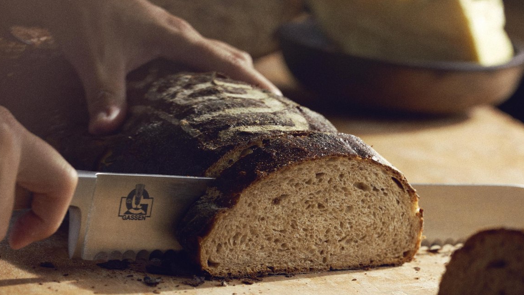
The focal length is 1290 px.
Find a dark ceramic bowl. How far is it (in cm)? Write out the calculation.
Pixel: (395, 76)
Endpoints: (285, 61), (514, 90)
Apparent span = √((514 - 285)² + (90 - 61)²) = 231 px
Real span ≈ 19.5 cm
Distance = focal length · real span / apparent span = 1290 · 19.5 / 231 = 108.9 cm
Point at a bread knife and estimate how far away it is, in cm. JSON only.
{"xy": [162, 204], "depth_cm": 78.7}
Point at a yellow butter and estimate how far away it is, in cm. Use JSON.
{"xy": [409, 5], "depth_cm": 106.1}
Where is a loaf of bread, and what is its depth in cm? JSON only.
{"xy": [219, 138], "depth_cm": 81.0}
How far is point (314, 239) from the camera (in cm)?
80.2
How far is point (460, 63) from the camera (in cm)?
107.5
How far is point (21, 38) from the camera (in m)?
0.965
